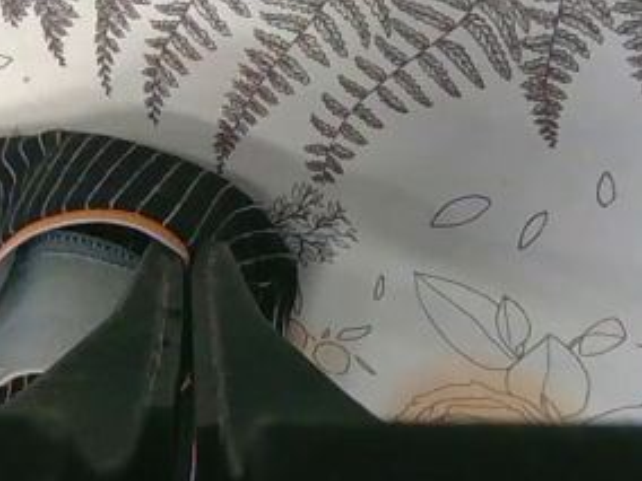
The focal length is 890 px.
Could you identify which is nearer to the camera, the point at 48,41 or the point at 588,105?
the point at 588,105

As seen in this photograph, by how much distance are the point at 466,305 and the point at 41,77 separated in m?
0.10

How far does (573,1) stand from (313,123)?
0.05m

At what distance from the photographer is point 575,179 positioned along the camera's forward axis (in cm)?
16.5

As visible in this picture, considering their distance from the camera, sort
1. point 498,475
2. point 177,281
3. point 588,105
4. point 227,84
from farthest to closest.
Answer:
1. point 227,84
2. point 588,105
3. point 177,281
4. point 498,475

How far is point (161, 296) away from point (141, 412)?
0.120 ft

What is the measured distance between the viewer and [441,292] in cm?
18.3

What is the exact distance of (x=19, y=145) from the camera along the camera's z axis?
201 mm

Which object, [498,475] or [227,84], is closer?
[498,475]

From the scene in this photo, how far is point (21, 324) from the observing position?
0.19 m

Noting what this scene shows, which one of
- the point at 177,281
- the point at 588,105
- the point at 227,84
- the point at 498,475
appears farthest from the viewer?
the point at 227,84

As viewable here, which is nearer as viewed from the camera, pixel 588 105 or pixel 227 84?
pixel 588 105

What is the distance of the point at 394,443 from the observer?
3.5cm

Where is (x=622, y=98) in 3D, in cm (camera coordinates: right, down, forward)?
(5.1, -2.4, 15.7)

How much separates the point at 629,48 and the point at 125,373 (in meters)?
0.11

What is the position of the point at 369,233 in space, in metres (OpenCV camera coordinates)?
(0.009, -0.002, 0.183)

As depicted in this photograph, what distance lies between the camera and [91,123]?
0.19m

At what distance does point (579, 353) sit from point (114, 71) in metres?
0.11

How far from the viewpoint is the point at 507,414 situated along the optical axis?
190mm

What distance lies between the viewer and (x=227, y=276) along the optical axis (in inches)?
4.82

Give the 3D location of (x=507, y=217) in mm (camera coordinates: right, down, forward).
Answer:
(34, -5, 172)

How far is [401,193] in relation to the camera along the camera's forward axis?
17.7 cm
